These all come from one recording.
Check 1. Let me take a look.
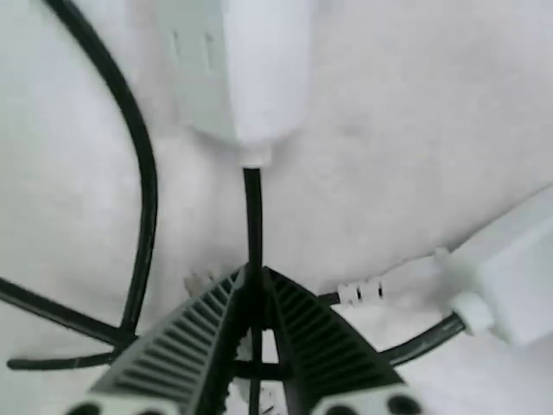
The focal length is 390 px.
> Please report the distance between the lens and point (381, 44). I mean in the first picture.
Approximately 99mm.
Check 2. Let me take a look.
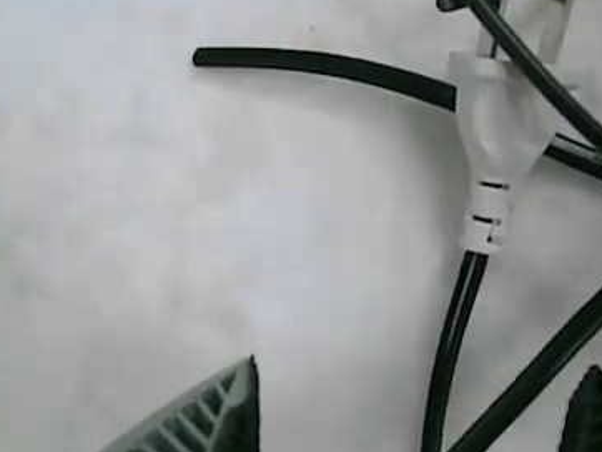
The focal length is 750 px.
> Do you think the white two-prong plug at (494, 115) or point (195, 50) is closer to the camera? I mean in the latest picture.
The white two-prong plug at (494, 115) is in front.
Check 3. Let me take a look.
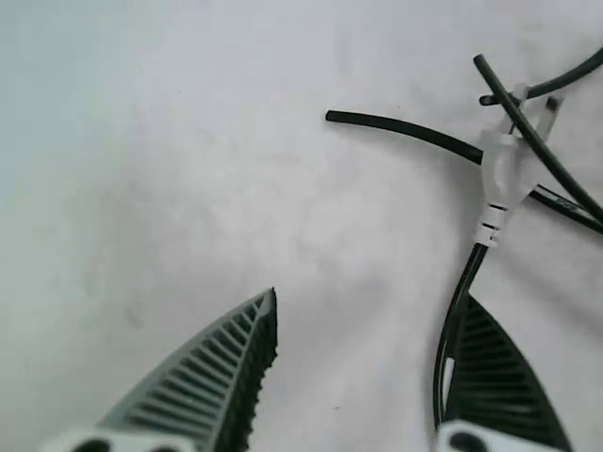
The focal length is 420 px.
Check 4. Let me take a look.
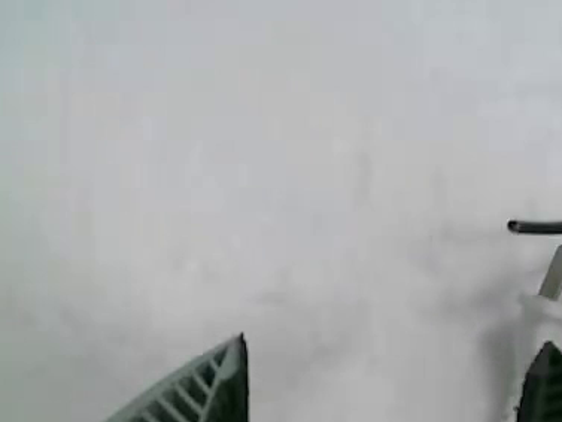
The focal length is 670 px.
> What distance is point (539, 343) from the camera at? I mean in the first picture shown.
169mm, roughly.
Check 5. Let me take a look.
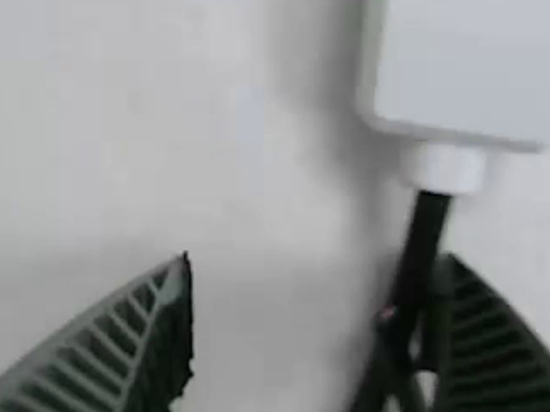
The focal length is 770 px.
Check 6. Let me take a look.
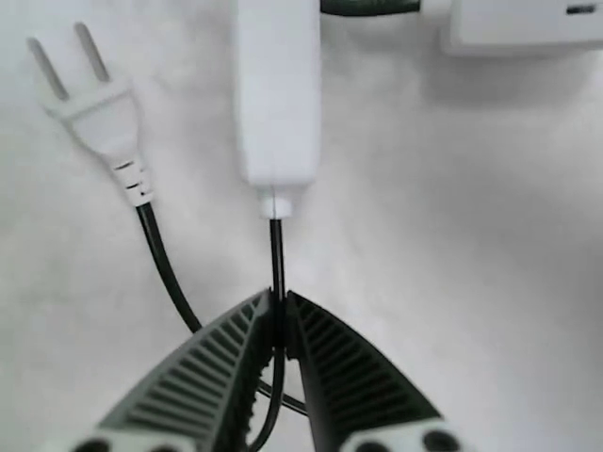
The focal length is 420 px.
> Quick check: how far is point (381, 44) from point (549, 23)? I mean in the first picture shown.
The distance is about 44mm.
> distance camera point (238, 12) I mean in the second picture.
Point (238, 12) sits about 180mm away.
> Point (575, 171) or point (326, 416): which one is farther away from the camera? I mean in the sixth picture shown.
Point (575, 171), it's more distant.
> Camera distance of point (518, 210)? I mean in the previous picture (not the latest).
Maybe 133mm.
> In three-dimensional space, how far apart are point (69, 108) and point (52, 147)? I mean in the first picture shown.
Roughly 13mm in a straight line.
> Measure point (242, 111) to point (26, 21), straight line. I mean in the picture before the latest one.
Approximately 43mm.
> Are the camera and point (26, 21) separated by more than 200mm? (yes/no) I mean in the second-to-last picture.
no
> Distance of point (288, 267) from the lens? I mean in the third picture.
The camera is 170mm from point (288, 267).
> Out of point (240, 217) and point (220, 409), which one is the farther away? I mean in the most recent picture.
Probably point (240, 217).
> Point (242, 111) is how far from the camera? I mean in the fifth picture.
About 135mm from the camera.
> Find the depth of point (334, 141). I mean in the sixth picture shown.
141mm.
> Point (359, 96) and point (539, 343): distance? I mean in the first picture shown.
142mm
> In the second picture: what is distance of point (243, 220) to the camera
169mm, roughly.
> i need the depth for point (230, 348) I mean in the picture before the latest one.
I'd say 142mm.
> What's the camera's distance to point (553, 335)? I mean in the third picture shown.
Roughly 143mm.
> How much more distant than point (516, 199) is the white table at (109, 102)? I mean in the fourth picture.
Close to 45mm.
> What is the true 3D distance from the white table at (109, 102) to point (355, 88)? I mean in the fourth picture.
Best guess: 92mm.
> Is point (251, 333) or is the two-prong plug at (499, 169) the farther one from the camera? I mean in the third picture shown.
The two-prong plug at (499, 169) is further.
